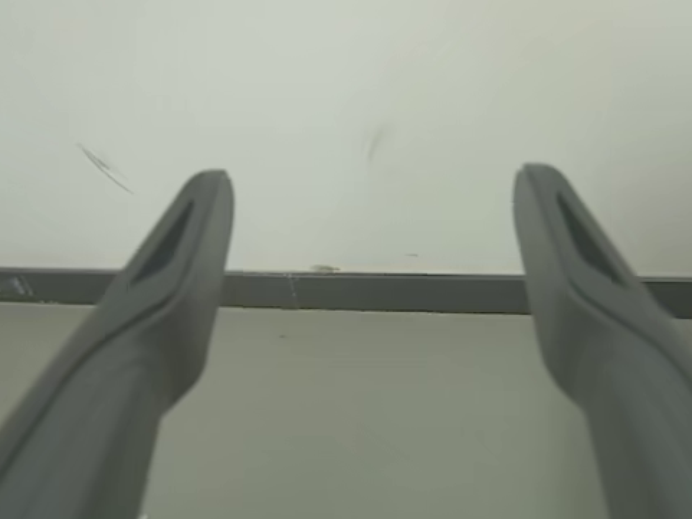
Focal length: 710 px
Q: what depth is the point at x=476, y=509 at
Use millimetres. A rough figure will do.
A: About 521 millimetres.
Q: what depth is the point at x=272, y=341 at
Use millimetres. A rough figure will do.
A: About 674 millimetres.
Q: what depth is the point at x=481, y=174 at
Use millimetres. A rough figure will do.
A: About 563 millimetres.
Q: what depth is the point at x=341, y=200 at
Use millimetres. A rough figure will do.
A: About 607 millimetres.
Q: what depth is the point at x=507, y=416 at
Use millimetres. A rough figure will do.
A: About 576 millimetres.
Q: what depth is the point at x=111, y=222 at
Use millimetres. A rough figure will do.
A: About 674 millimetres.
